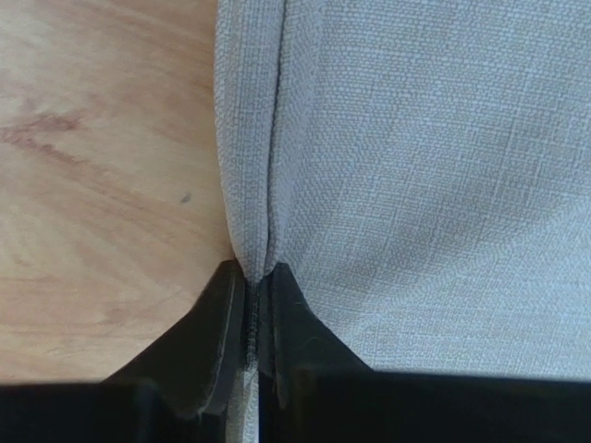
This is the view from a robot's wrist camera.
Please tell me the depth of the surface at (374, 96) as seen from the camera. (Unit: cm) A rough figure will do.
14cm
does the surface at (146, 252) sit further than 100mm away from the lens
yes
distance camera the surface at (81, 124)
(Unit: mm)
129mm
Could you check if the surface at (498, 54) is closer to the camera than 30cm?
yes
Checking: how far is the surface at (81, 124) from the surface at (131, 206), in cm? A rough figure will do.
2cm
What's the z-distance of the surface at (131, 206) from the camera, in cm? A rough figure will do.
14cm
